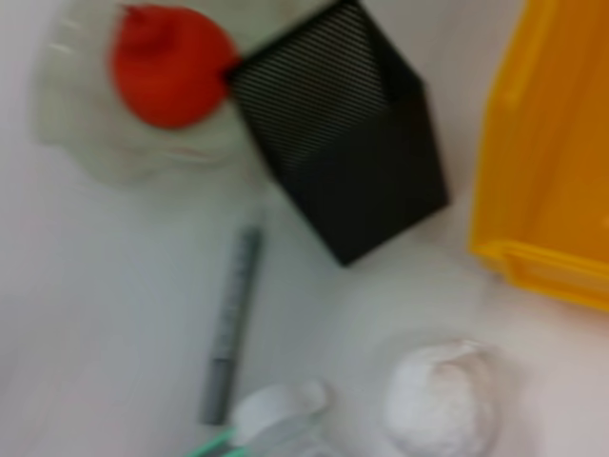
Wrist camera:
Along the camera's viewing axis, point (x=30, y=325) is 37.9 cm out.
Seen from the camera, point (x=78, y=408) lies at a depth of 33.8 cm.
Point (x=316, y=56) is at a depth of 27.9 cm.
